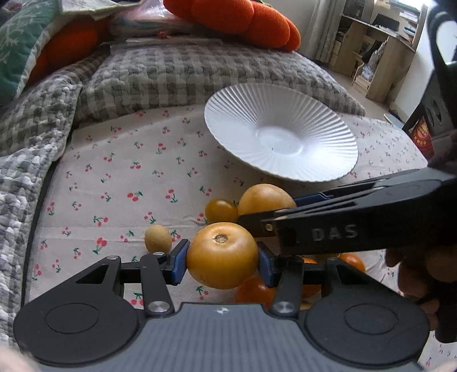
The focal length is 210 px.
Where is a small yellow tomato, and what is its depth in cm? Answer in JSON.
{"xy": [220, 210], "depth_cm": 19.2}
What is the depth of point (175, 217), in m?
0.207
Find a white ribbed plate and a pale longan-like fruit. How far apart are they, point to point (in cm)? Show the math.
White ribbed plate: pixel (286, 106), depth: about 30.9 cm
Pale longan-like fruit: pixel (158, 238), depth: about 17.3 cm
Gap across the image: about 23.8 cm
Depth gap = 30.9 - 17.3 = 13.6 cm
Total distance = sqrt(gap across the image^2 + depth gap^2) = sqrt(23.8^2 + 13.6^2) = 27.4 cm
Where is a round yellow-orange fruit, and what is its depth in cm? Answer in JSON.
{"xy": [222, 255], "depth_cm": 12.0}
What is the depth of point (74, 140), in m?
0.260
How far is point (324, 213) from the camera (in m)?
0.079
